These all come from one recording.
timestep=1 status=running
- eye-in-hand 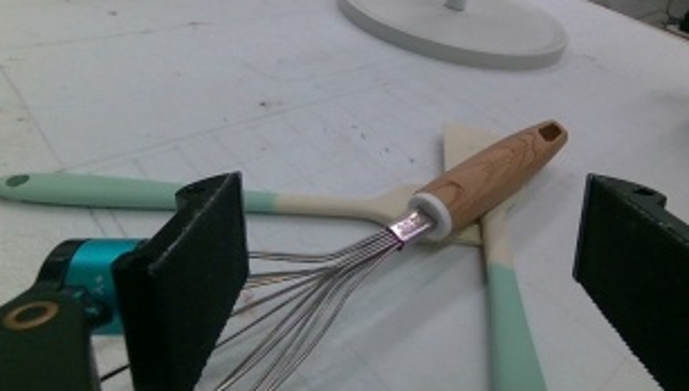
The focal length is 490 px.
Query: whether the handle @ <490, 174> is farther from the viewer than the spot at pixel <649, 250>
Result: Yes
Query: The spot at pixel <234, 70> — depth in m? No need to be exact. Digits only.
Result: 0.30
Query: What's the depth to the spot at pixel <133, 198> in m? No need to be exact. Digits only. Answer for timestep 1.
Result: 0.20
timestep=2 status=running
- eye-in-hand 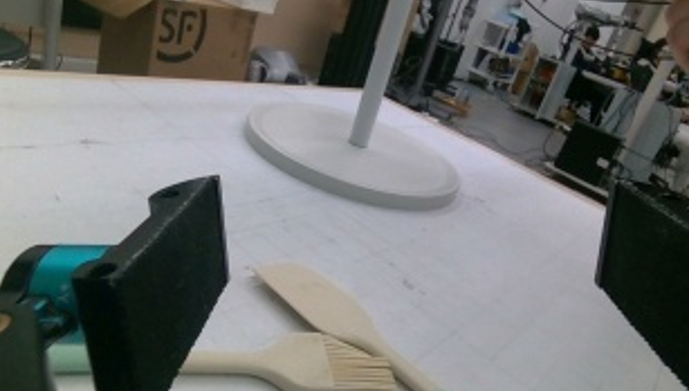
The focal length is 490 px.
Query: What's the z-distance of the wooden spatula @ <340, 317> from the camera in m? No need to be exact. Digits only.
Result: 0.24
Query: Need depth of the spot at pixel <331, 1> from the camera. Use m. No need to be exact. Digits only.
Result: 3.30
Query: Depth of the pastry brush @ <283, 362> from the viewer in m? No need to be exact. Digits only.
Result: 0.20
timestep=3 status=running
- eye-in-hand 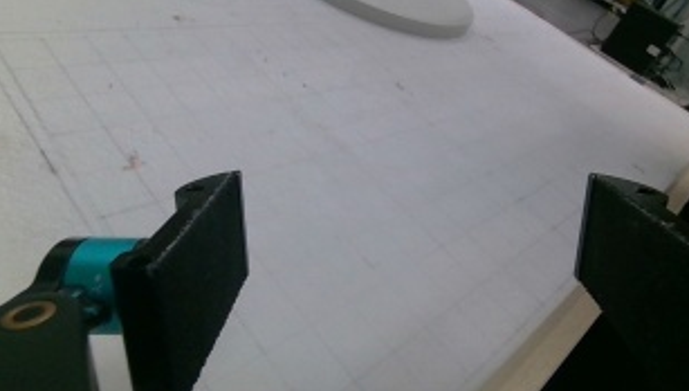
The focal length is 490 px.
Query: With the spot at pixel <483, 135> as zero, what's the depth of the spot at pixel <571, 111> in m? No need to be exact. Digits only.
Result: 0.09
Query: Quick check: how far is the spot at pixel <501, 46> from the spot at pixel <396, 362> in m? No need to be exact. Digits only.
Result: 0.39
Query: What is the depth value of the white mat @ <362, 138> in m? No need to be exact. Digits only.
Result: 0.27
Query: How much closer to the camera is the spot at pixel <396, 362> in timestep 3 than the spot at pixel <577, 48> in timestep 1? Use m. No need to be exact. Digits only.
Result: 0.27
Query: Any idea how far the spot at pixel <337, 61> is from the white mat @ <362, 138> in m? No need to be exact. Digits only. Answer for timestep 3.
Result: 0.08
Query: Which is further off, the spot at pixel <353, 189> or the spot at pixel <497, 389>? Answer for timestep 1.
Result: spot at pixel <353, 189>
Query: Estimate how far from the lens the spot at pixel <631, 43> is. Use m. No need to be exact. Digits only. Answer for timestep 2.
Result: 3.71
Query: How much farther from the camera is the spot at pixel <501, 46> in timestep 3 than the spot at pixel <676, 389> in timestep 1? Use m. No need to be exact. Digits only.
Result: 0.40
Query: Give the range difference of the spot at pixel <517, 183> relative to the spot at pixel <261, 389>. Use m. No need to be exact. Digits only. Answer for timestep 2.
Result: 0.36
